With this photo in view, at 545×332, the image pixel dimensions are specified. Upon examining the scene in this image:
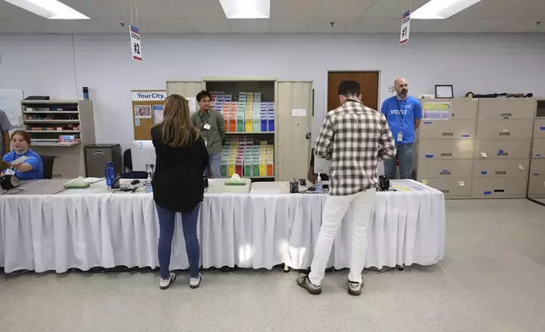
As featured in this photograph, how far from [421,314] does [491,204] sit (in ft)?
12.6

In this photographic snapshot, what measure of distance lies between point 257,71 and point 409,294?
451 centimetres

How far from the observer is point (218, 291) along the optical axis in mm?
2742

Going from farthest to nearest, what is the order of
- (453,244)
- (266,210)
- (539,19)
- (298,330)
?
(539,19) > (453,244) > (266,210) > (298,330)

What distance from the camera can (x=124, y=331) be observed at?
225cm

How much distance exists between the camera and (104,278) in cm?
296

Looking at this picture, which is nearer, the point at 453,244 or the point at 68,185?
the point at 68,185

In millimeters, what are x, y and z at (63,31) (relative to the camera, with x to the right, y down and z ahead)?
(-3523, -2256, 5781)

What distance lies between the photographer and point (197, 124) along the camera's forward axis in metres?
4.65

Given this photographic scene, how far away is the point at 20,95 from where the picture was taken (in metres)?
6.05

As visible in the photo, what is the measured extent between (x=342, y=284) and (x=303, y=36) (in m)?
4.52

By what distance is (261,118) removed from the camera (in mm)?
5547

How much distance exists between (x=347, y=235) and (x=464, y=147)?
12.4 ft

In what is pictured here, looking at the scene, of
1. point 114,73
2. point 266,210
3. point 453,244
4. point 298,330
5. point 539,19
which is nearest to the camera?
point 298,330

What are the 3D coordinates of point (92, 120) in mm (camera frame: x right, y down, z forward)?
(-3217, -810, 6148)

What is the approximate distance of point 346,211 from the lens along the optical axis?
2793 millimetres

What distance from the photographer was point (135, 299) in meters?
2.63

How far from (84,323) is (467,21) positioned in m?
6.04

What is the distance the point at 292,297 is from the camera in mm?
2656

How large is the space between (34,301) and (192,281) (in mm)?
1169

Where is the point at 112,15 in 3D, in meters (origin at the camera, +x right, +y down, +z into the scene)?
(-2.23, -2.09, 4.78)

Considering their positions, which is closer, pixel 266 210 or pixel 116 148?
pixel 266 210
